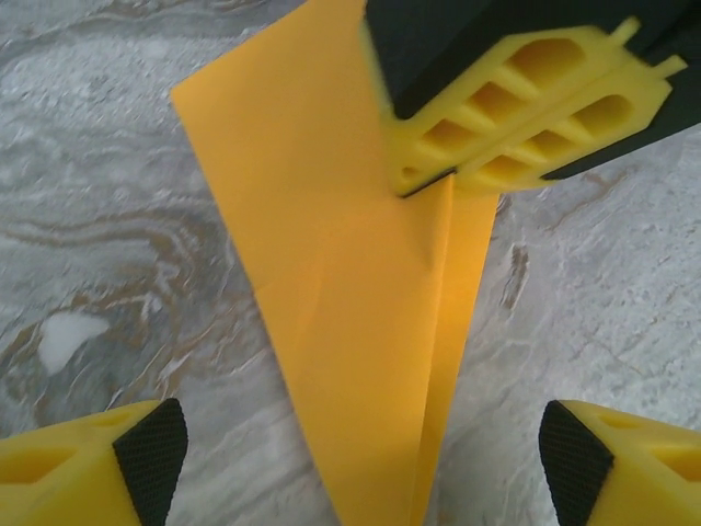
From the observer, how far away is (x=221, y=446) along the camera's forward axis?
0.410 ft

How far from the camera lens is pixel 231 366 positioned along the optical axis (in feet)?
0.44

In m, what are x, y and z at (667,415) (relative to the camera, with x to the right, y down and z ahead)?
(0.094, 0.046, 0.128)

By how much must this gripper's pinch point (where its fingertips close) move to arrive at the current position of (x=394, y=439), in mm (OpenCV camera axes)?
(9, 13, 24)

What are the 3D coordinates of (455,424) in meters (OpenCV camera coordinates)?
(0.029, 0.048, 0.127)

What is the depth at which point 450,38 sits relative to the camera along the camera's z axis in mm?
63

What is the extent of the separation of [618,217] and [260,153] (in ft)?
0.43

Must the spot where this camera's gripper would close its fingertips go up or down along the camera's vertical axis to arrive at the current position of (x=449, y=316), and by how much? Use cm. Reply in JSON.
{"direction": "up", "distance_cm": 1.9}

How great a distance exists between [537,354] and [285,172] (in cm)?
10.4

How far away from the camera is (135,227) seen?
153 mm

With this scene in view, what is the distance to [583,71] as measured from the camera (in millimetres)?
66

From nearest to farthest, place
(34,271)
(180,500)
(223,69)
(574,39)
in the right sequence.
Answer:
(574,39) → (180,500) → (34,271) → (223,69)

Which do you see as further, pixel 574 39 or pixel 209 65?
pixel 209 65

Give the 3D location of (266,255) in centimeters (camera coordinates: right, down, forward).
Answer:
(-3.0, -0.3, 14.6)

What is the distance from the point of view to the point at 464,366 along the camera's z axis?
0.13 metres

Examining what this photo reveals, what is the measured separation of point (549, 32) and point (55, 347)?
0.514ft

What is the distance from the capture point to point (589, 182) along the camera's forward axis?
0.16 metres

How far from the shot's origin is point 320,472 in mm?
121

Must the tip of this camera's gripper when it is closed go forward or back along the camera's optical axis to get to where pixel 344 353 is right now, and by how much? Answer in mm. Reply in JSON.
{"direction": "forward", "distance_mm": 32}

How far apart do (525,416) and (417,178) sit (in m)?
0.08

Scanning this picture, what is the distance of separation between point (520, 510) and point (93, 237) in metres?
0.16

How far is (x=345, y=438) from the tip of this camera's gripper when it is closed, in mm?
32

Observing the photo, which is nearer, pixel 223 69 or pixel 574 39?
pixel 574 39

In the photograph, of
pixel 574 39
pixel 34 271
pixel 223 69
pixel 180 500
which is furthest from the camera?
pixel 223 69

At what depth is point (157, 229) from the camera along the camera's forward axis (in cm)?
15.2

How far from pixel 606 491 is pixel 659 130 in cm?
6.5
